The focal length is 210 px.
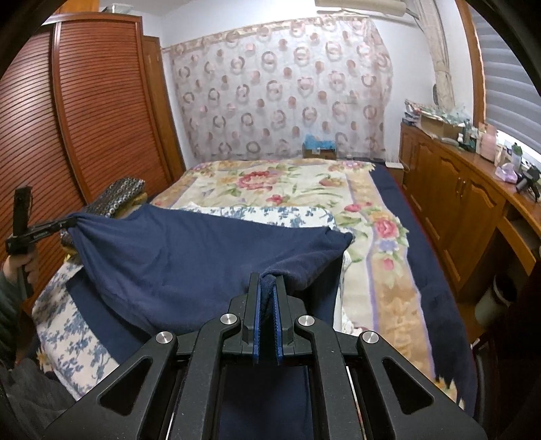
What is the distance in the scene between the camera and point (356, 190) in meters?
1.027

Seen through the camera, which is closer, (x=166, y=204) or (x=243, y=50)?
(x=166, y=204)

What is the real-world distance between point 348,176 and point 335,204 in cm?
37.2

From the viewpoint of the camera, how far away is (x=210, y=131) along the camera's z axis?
2126mm

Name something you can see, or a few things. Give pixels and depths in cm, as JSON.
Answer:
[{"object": "bed", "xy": [304, 190], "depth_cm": 109.3}, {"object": "blue-flowered sheet", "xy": [271, 213], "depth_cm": 44.0}]

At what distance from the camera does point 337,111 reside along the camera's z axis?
1734 millimetres

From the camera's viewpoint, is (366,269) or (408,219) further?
(408,219)

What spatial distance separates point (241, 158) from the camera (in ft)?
7.375

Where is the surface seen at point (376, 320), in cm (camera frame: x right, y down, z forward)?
(29.5, 25.1, 45.0)

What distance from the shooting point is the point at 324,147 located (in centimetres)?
182.4

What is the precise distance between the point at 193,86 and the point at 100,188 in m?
1.639

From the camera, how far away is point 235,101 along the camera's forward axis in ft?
6.171

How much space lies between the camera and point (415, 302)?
0.456m

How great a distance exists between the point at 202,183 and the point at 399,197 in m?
1.209

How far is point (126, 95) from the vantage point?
2.998 ft

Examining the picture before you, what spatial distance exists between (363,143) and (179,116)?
2064 millimetres

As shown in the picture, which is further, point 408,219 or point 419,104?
point 419,104

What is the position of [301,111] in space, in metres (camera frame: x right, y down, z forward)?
(0.365, -1.123, 1.834)
